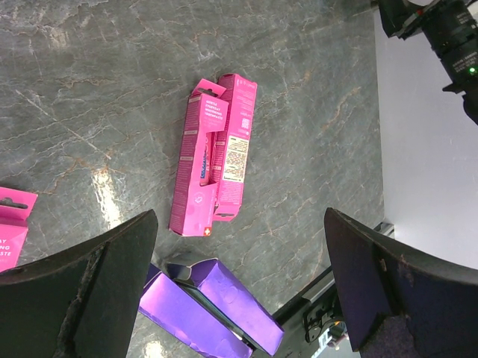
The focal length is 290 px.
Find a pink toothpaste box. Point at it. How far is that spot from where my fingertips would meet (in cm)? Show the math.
Where the fingertips would meet: at (239, 216), depth ≈ 14.9 cm
Pink toothpaste box: at (17, 203), depth ≈ 23.7 cm
Forward = object depth - fingertip depth = 23.7 - 14.9 = 8.8 cm
Right of the fingertips ≈ -18.3 cm
Down from the fingertips ≈ 0.0 cm
Total distance = √(forward² + right² + down²) = √(8.8² + (-18.3)² + 0.0²) = 20.3 cm
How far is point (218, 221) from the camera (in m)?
0.389
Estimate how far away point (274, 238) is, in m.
0.467
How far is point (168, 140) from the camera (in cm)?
33.2
